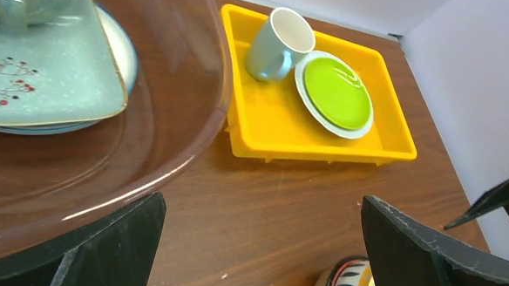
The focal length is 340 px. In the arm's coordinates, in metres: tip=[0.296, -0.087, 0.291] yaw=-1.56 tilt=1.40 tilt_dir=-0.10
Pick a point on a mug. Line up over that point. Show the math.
Mug: pixel (285, 39)
Going straight down, the gripper lands at: (134, 283)
Offset right in the image ≈ 0.138 m
Offset up in the image ≈ 0.354 m
Image right, in the arm's axes = (cos(yaw), sin(yaw)) = (cos(-1.56), sin(-1.56)) = (0.011, -1.000)
Image up, in the arm's axes = (-sin(yaw), cos(yaw)) = (1.000, 0.011)
Move = offset right · image right + offset up · image up = 0.138 · (0.011, -1.000) + 0.354 · (1.000, 0.011) = (0.356, -0.134) m
New position = tip + move = (0.296, -0.087) + (0.356, -0.134) = (0.652, -0.221) m
Length of the move = √(0.356² + (-0.134)²) = 0.380 m
Lined up before the move (within 0.02 m)? 0.380 ≥ 0.02, so no
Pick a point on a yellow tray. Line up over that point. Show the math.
Yellow tray: pixel (271, 125)
Going straight down, the gripper lands at: (134, 283)
Offset right in the image ≈ 0.162 m
Offset up in the image ≈ 0.250 m
Image right, in the arm's axes = (cos(yaw), sin(yaw)) = (cos(-1.56), sin(-1.56)) = (0.011, -1.000)
Image up, in the arm's axes = (-sin(yaw), cos(yaw)) = (1.000, 0.011)
Move = offset right · image right + offset up · image up = 0.162 · (0.011, -1.000) + 0.250 · (1.000, 0.011) = (0.252, -0.159) m
New position = tip + move = (0.296, -0.087) + (0.252, -0.159) = (0.548, -0.246) m
Length of the move = √(0.252² + (-0.159)²) = 0.298 m
Lined up before the move (within 0.02 m)? 0.298 ≥ 0.02, so no
